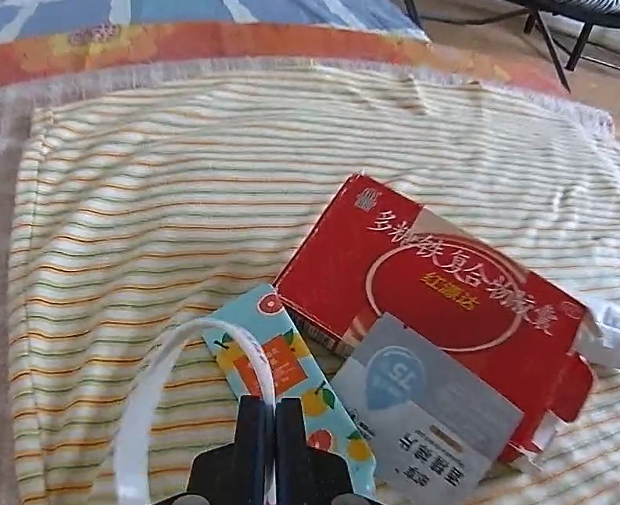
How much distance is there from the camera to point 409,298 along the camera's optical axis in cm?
20.8

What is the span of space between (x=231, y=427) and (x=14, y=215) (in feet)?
0.550

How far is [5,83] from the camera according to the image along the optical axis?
34.9cm

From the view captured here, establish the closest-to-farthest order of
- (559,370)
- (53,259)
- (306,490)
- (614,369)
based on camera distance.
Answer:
(306,490)
(559,370)
(53,259)
(614,369)

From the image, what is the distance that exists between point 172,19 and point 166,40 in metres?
0.126

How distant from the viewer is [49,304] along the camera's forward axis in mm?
201

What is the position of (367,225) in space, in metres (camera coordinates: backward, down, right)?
(-0.223, -0.013, 0.027)

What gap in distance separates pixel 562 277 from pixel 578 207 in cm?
9.4

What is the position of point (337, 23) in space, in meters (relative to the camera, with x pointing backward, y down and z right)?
(-0.568, -0.292, 0.040)

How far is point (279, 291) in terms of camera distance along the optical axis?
21.2cm

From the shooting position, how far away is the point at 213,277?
9.04 inches

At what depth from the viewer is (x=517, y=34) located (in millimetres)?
1688

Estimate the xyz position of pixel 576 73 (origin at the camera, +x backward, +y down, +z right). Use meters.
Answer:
(-1.533, -0.686, 1.015)

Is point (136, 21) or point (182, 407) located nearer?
point (182, 407)

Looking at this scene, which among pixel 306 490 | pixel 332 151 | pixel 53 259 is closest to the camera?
pixel 306 490

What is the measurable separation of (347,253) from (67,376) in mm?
135

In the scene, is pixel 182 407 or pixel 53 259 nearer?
pixel 182 407

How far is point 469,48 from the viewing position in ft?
4.707

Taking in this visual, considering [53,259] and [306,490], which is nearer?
[306,490]

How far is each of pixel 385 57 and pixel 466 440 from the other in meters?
0.412

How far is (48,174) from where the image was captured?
25.4cm

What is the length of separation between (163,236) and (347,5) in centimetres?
54.2

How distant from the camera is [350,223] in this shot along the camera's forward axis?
0.733ft
